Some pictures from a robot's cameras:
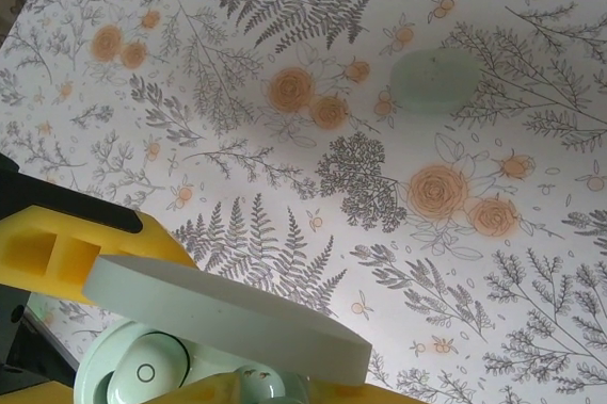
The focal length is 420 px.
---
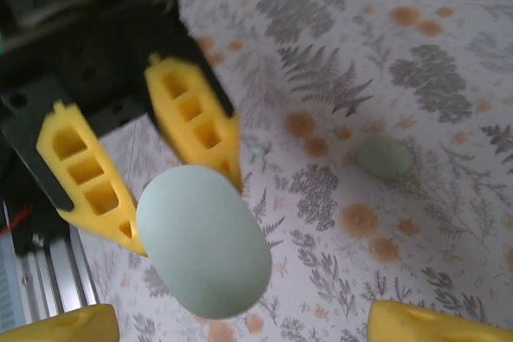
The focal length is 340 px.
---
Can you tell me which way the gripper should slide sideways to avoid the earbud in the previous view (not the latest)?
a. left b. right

b. right

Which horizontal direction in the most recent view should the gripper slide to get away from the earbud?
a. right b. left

b. left

